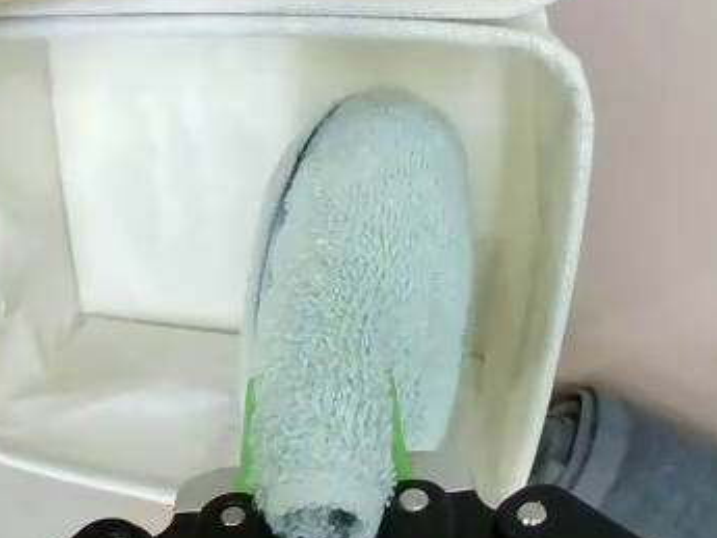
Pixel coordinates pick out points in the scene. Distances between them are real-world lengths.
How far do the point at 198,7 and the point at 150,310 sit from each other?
254mm

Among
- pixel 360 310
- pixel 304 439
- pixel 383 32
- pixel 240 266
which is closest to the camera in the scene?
pixel 304 439

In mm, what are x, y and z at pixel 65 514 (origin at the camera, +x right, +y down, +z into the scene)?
(-769, 679, 1862)

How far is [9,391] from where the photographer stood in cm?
37.7

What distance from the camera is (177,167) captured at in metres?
0.407

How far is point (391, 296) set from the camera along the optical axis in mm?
156

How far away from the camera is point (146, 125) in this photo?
0.399m

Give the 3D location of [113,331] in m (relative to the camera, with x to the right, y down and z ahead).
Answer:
(-0.149, 0.040, 0.446)

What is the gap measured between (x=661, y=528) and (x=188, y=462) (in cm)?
27.2

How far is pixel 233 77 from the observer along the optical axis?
0.384m

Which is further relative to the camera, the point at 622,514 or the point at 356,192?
the point at 622,514

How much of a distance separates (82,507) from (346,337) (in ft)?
6.368

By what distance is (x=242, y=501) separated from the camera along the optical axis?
0.364ft

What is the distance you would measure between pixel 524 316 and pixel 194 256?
0.692 ft

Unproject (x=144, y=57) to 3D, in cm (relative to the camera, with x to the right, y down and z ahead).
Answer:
(-11.4, -11.4, 38.3)

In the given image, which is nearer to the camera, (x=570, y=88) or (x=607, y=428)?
(x=570, y=88)

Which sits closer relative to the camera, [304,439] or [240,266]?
[304,439]

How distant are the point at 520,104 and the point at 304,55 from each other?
0.371ft

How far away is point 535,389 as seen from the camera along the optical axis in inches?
11.44

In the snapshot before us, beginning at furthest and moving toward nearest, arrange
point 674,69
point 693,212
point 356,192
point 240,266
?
point 240,266
point 693,212
point 674,69
point 356,192

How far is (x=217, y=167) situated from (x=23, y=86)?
0.115 meters

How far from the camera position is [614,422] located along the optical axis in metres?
0.410

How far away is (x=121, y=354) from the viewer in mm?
428
